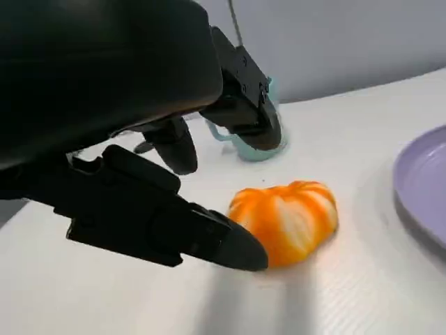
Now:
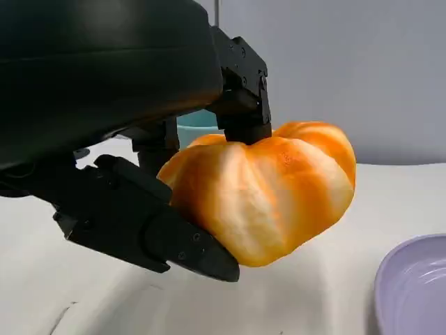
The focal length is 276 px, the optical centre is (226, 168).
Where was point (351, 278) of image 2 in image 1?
[384, 171]
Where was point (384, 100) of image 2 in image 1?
[397, 13]
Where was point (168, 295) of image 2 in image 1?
hidden
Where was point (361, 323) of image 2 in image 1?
[392, 196]
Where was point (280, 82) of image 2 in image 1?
[296, 31]
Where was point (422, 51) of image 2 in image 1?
out of view
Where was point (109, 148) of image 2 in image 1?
hidden
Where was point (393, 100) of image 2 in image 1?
[407, 10]
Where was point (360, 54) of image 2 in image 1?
out of view
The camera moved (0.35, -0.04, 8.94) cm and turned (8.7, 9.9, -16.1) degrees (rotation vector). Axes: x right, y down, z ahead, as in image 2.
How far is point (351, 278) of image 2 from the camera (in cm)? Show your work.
Match in image 1: (384, 171)
Lens distortion: small
With the camera's turn undone = (384, 171) rotated by (-8.7, -9.9, 16.1) degrees = (317, 246)
Shift in x = 317 − 351 = -34 px
Pixels from centre = 317 − 226 = 91 px
Depth = (focal length × move right − pixels from centre × move ahead) / shift = (276 × 0.35 − 91 × 8.94) / (-34) = (96.6 − 813.54) / (-34) = -716.94 / (-34) = 21.1 cm
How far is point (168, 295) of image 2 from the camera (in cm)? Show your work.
Match in image 1: hidden, so can't triangulate
Estimated depth ≈ 19.9 cm
